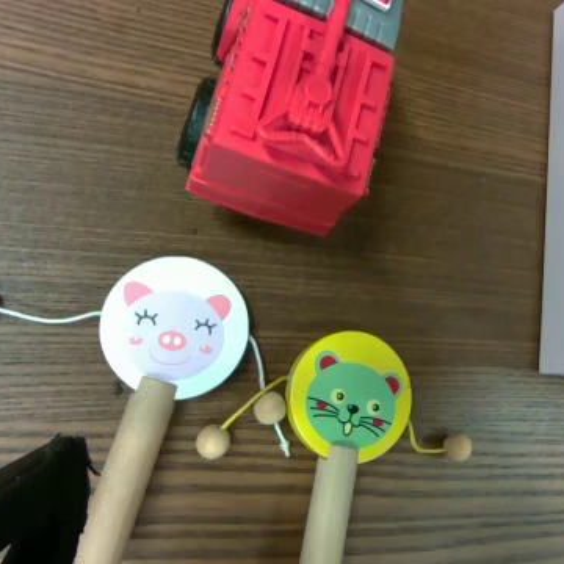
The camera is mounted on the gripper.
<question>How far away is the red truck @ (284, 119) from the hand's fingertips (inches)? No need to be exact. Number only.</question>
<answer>3</answer>
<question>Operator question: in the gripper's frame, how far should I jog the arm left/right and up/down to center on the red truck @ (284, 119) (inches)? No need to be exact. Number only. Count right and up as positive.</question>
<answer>(-1, 2)</answer>
